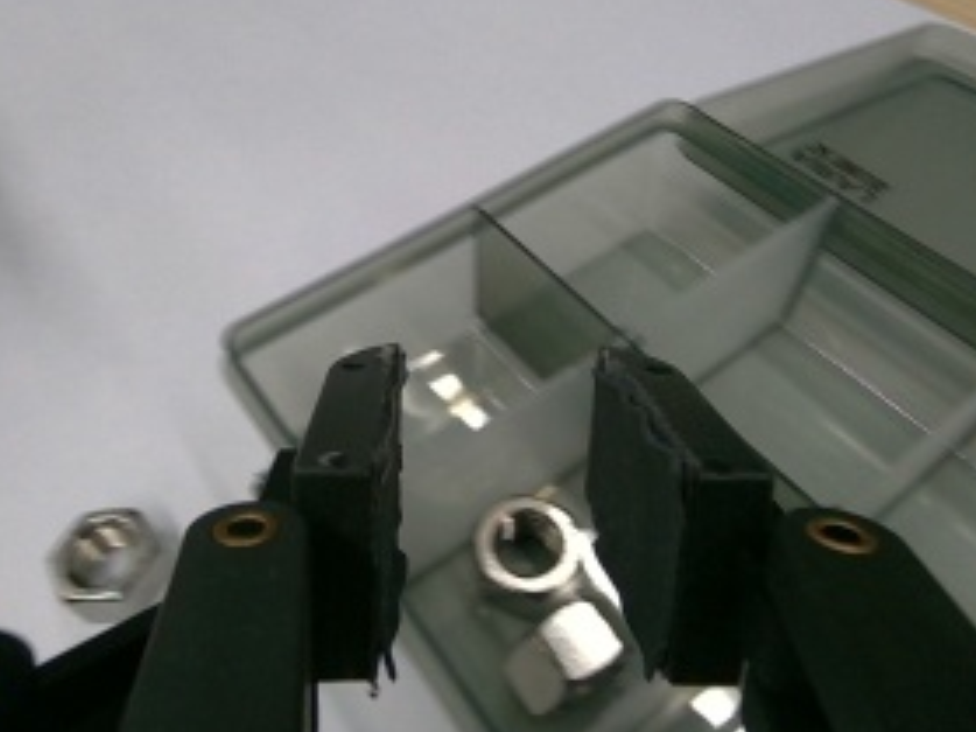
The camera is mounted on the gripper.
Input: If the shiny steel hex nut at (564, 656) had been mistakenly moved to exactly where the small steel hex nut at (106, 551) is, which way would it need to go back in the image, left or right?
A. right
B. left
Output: A
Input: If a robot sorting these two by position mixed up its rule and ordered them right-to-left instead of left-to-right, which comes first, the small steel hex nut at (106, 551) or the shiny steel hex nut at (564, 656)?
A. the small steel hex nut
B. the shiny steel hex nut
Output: B
